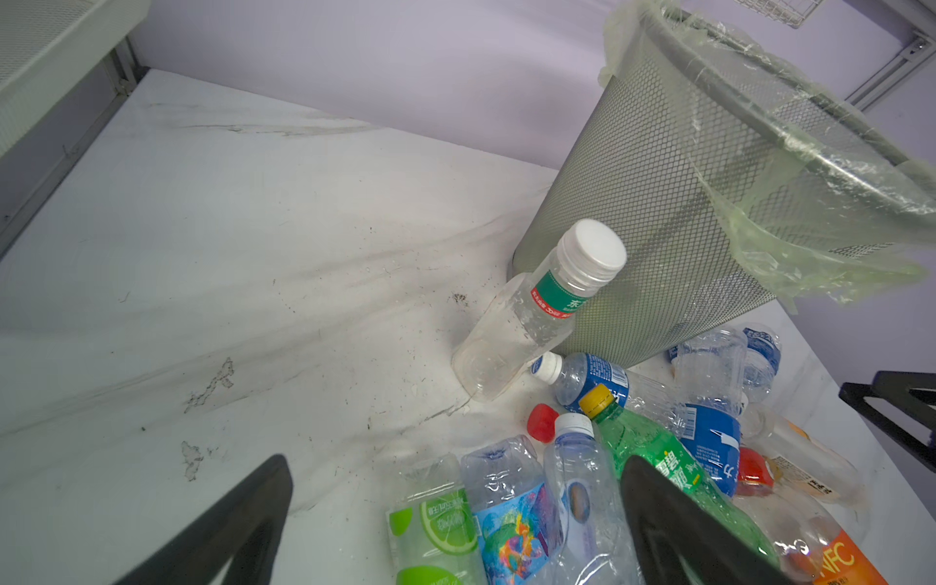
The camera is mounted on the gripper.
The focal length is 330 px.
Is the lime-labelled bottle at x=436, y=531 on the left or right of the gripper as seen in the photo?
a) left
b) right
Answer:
a
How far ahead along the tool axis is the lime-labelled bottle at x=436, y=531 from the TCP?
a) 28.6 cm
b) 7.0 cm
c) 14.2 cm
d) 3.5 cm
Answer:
b
